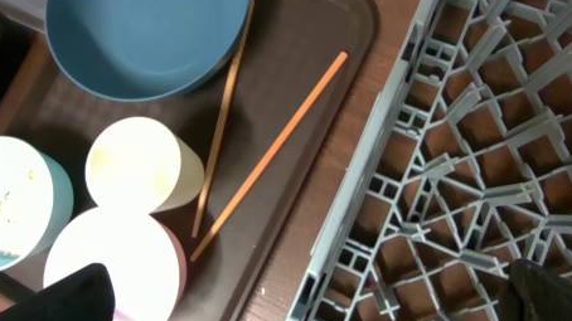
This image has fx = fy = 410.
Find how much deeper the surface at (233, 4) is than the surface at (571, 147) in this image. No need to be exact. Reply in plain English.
About 6 centimetres.
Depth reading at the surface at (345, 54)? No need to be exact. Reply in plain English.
Depth: 39 centimetres.
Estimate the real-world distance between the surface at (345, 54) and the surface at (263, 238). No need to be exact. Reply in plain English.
About 19 centimetres.
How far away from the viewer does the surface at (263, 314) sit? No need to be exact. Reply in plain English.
It's roughly 37 centimetres from the lens.
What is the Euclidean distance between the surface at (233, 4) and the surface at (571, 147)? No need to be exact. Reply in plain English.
Roughly 33 centimetres in a straight line.
